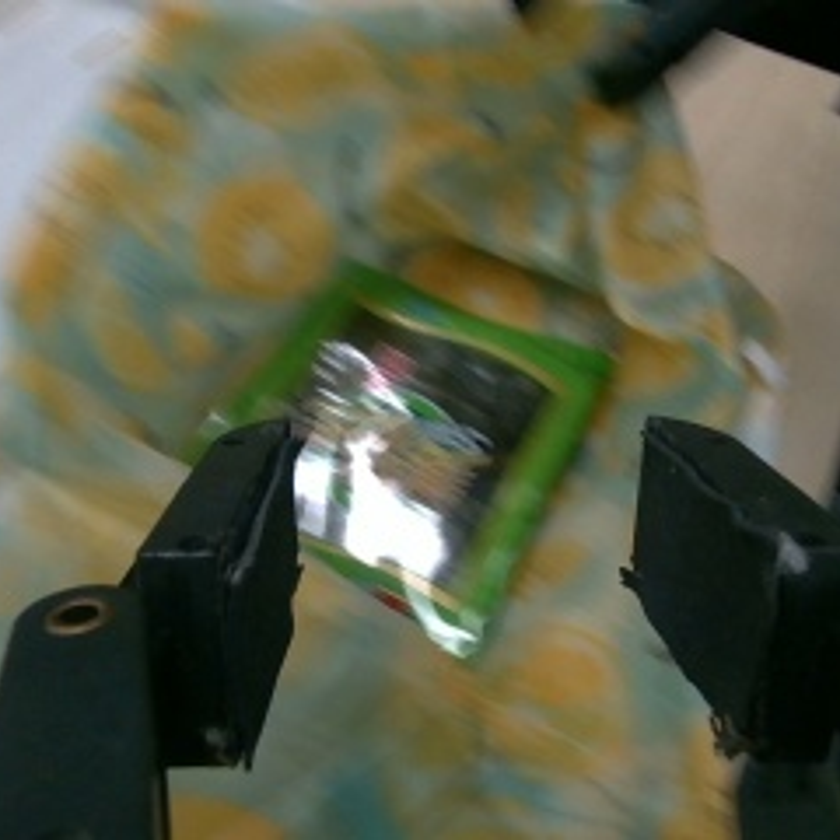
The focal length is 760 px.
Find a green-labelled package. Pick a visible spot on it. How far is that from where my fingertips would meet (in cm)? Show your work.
Where the fingertips would meet: at (474, 470), depth ≈ 11.4 cm
Green-labelled package: at (439, 397), depth ≈ 26.7 cm
Ahead = object depth - fingertip depth = 26.7 - 11.4 = 15.3 cm
Right of the fingertips ≈ 0.1 cm
Down from the fingertips ≈ -1.6 cm
Total distance = sqrt(ahead^2 + right^2 + down^2) = sqrt(15.3^2 + 0.1^2 + (-1.6)^2) = 15.4 cm
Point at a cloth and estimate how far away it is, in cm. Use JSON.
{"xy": [428, 197], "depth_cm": 27.0}
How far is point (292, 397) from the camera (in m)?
0.261
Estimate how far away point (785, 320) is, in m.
0.322
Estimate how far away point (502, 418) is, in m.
0.264
